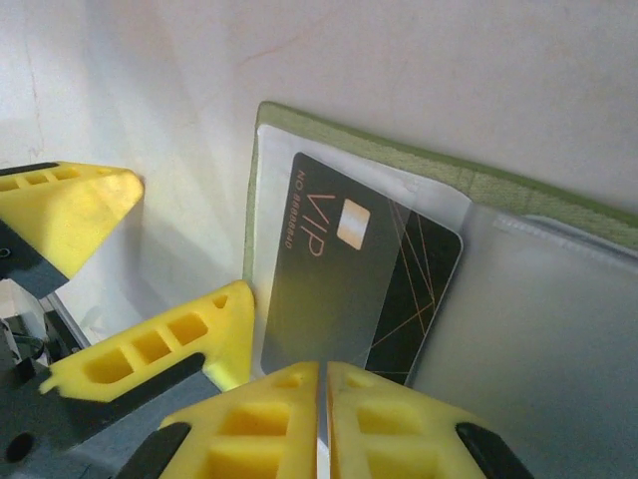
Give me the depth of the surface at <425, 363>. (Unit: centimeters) 10.2 centimeters
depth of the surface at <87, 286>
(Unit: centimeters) 31.0 centimeters
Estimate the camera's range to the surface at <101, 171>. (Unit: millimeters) 188 millimeters
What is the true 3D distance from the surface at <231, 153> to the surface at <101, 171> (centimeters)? 8.7 centimeters
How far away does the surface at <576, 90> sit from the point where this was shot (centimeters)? 6.9 centimeters
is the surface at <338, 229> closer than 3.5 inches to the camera No
